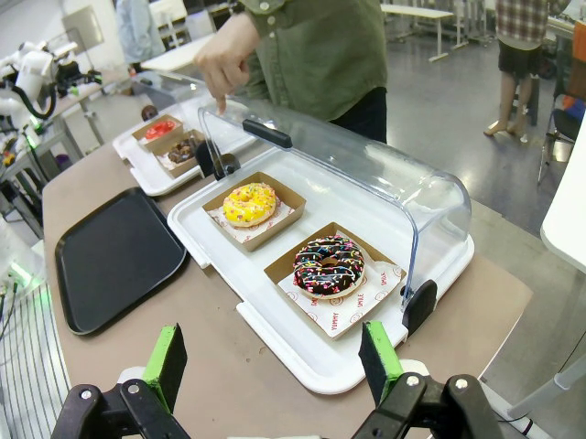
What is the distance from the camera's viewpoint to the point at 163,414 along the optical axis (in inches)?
3.08

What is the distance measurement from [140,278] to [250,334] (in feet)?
0.737

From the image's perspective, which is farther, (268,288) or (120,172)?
(120,172)

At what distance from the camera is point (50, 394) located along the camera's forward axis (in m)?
0.477

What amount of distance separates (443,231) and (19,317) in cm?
96.0

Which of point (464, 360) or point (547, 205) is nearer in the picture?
point (464, 360)

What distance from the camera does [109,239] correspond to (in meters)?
0.605

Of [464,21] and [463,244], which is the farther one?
[464,21]

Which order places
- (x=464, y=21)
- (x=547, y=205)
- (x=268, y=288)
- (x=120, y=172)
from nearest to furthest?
(x=268, y=288), (x=120, y=172), (x=547, y=205), (x=464, y=21)

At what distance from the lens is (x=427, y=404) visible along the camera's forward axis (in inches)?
3.33

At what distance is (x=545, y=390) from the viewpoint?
58.5 cm

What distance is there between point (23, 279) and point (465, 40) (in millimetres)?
4489

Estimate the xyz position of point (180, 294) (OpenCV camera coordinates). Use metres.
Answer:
(-0.161, 0.098, 0.479)

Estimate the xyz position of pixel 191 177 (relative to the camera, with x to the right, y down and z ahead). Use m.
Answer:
(-0.207, -0.112, 0.692)

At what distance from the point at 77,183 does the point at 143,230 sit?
421 millimetres

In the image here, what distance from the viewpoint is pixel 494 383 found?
91.6 cm

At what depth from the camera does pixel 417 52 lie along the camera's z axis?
126.09 inches

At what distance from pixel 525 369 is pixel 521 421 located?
20.0 centimetres

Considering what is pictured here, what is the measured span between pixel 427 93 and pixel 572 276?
77.04 inches

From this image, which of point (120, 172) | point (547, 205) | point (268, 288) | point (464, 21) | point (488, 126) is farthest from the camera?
point (464, 21)

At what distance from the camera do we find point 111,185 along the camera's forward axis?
75.8cm

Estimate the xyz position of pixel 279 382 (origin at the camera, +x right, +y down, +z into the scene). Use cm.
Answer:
(-1.0, 18.4, 37.3)

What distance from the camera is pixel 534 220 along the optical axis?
1.326 m
